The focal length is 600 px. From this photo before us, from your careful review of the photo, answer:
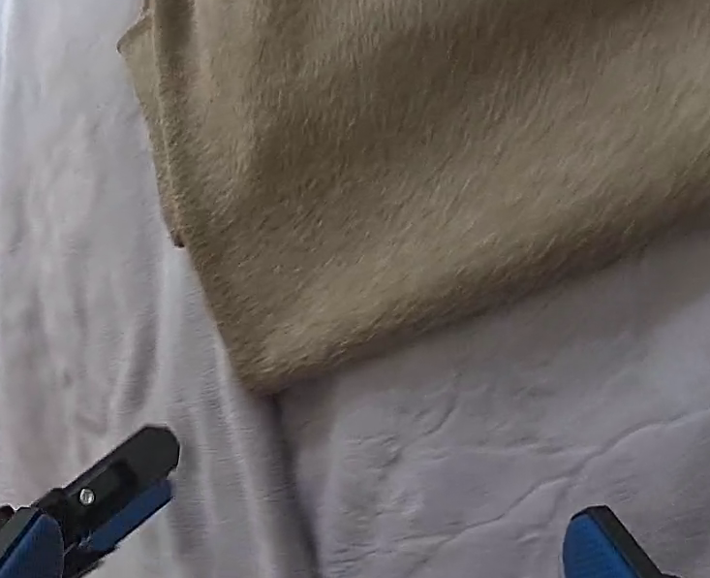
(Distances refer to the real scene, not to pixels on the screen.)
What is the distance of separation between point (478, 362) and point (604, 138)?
0.264ft

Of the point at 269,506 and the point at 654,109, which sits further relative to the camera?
the point at 269,506

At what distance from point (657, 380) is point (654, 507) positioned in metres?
0.037

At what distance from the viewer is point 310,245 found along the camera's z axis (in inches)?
9.43

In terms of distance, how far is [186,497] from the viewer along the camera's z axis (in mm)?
327

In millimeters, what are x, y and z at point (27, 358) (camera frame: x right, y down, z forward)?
(-330, 65, 539)

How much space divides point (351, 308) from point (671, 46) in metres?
0.145

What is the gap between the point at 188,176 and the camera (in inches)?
11.09

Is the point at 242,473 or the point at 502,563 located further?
the point at 242,473

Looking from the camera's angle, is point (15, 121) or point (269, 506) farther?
point (15, 121)

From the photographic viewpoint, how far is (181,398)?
322 millimetres

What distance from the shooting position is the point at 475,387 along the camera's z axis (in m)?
0.189

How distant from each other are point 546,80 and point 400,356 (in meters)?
0.106

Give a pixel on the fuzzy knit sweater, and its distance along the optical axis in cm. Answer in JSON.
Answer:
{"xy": [569, 21], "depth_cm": 15.2}

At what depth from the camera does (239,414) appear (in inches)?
10.92

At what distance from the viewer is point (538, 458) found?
0.173m

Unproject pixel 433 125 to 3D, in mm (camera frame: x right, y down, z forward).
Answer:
(26, -54, 191)

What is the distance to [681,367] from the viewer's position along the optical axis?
0.139 m
